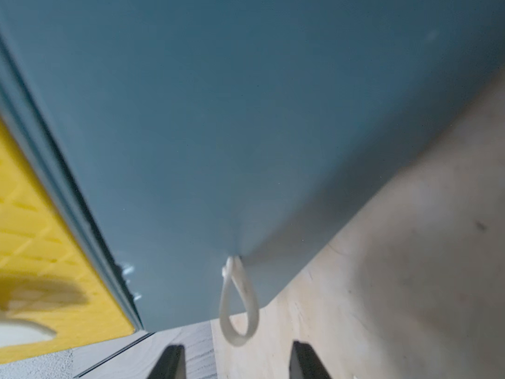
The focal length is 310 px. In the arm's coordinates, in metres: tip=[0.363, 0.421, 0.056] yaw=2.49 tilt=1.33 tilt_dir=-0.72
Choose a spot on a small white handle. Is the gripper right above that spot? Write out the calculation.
Small white handle: pixel (234, 262)
Spot straight below the gripper: (356, 322)
Error right in the image ~ -0.010 m
Error up in the image ~ 0.021 m
Image right, in the arm's axes = (cos(yaw), sin(yaw)) = (cos(2.49), sin(2.49)) = (-0.795, 0.606)
Image up, in the arm's axes = (-sin(yaw), cos(yaw)) = (-0.606, -0.795)
Move = error right * image right + error up * image up = -0.010 * (-0.795, 0.606) + 0.021 * (-0.606, -0.795) = (-0.005, -0.023) m
Target = tip + move = (0.363, 0.421) + (-0.005, -0.023) = (0.358, 0.398) m
Length of the move = sqrt((-0.005)**2 + (-0.023)**2) = 0.024 m
Lined up (within 0.02 m)? 0.024 >= 0.02, so no
